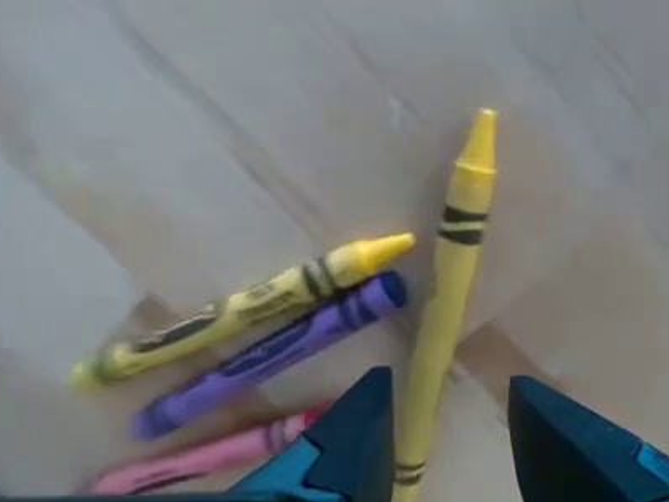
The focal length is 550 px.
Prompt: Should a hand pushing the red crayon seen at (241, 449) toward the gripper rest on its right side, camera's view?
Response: no

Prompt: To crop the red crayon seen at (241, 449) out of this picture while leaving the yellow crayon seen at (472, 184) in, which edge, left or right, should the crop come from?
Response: left

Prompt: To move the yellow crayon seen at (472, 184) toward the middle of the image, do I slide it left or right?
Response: left

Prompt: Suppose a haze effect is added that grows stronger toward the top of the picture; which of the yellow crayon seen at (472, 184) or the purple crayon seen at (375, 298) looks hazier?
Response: the yellow crayon

